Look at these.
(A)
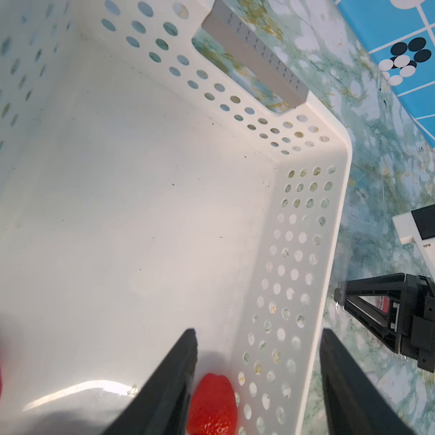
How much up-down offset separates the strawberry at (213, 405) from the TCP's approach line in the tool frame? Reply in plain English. Offset is 12.8 cm down.
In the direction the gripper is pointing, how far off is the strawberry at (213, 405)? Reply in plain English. Close to 4.1 cm.
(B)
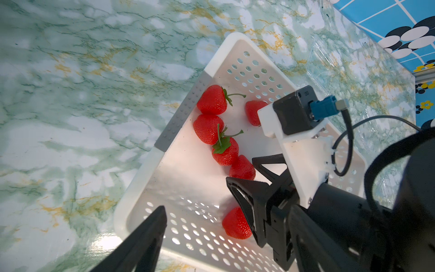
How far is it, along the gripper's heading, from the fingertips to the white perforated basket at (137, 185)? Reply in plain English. Around 2.5 cm to go.
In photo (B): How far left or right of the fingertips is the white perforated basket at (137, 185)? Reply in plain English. Maybe 6.8 cm left.
